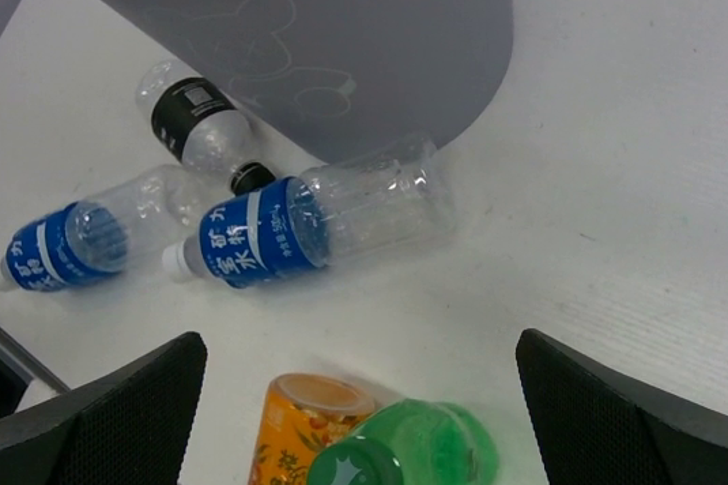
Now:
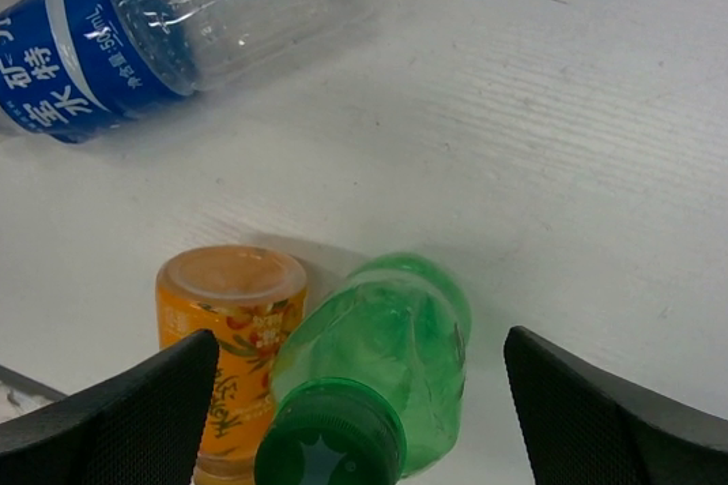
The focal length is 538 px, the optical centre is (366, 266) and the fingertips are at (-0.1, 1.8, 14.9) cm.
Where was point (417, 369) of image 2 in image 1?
[426, 454]
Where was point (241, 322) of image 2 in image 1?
[319, 423]
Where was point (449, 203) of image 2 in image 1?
[494, 373]
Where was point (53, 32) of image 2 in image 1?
[248, 217]
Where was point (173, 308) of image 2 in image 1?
[275, 405]
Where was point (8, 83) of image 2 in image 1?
[212, 244]
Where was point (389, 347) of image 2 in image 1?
[410, 435]
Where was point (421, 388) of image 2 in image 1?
[426, 464]
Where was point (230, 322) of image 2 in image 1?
[312, 422]
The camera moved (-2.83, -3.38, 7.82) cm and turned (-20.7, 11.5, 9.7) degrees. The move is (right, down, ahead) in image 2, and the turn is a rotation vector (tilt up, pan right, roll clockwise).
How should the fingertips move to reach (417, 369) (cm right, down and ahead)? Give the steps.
In image 1: (426, 454)
Lens distortion: small
Without the rotation = (426, 454) rotated by (20.7, -11.5, -9.7) degrees = (330, 249)
Shift in y = 249 - 369 = -120 px
Pixels from centre = 249 - 266 = -17 px
Depth = (focal length · move down - pixels from centre · move ahead) / shift = (538 · (-3.38) - (-17) · 7.82) / (-120) = (-1818.44 - (-132.94)) / (-120) = -1685.5 / (-120) = 14.0 cm
Right of the camera = (x - centre x) · depth / focal length = (417 - 366) · 14.0 / 538 = 1.3 cm
Down from the camera = (y - centre y) · depth / focal length = (369 - 266) · 14.0 / 538 = 2.7 cm
From the fingertips = (right, down, depth) - fingertips = (1.3, 2.7, 14.0) - (-0.1, 1.8, 14.9) = (1.4, 0.9, -0.9) cm
Between the fingers? yes
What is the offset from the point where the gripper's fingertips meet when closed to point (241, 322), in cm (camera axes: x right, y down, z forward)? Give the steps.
In image 1: (319, 423)
Lens distortion: small
Without the rotation = (319, 423) rotated by (20.7, -11.5, -9.7) degrees = (221, 241)
Shift in y = 241 - 322 = -81 px
Pixels from centre = 241 - 266 = -25 px
Depth = (focal length · move down - pixels from centre · move ahead) / shift = (538 · (-3.38) - (-25) · 7.82) / (-81) = (-1818.44 - (-195.5)) / (-81) = -1622.94 / (-81) = 20.0 cm
Right of the camera = (x - centre x) · depth / focal length = (241 - 366) · 20.0 / 538 = -4.6 cm
Down from the camera = (y - centre y) · depth / focal length = (322 - 266) · 20.0 / 538 = 2.1 cm
From the fingertips = (right, down, depth) - fingertips = (-4.6, 2.1, 20.0) - (-0.1, 1.8, 14.9) = (-4.5, 0.3, 5.1) cm
Between the fingers? no
